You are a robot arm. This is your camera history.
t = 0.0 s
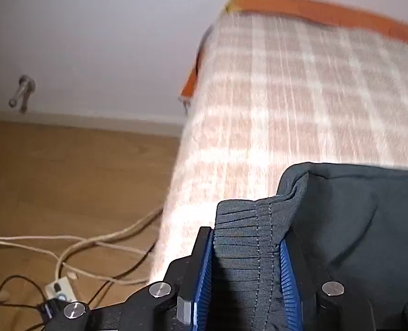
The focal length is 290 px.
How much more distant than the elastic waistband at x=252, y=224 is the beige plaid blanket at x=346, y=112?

The beige plaid blanket at x=346, y=112 is 5.8 cm farther back.

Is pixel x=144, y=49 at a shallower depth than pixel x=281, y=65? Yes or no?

no

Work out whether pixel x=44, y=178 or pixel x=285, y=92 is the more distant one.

Pixel x=44, y=178 is farther.

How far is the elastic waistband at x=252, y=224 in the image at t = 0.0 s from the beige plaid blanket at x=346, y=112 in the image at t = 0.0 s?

They're about 12.3 cm apart.

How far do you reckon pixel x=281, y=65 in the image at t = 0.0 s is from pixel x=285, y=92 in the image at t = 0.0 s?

Best guess: 3.5 cm.

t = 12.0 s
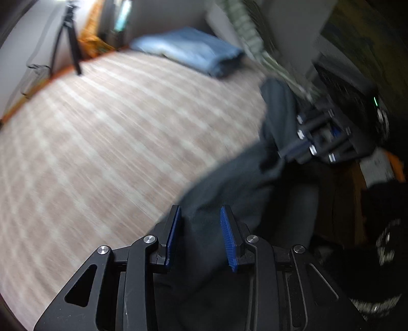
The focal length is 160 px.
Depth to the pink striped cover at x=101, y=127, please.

16.8 cm or so.

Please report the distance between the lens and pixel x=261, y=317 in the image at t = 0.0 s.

Estimated at 11.0 cm.

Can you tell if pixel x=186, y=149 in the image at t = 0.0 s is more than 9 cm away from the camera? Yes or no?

yes

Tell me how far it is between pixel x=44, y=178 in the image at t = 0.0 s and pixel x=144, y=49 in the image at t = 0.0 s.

roughly 36.0 cm

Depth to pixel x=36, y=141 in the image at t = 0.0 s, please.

It's roughly 62.3 cm from the lens.

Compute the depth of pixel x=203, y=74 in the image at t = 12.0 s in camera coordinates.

The camera is 30.5 cm from pixel x=203, y=74 in the image at t = 12.0 s.

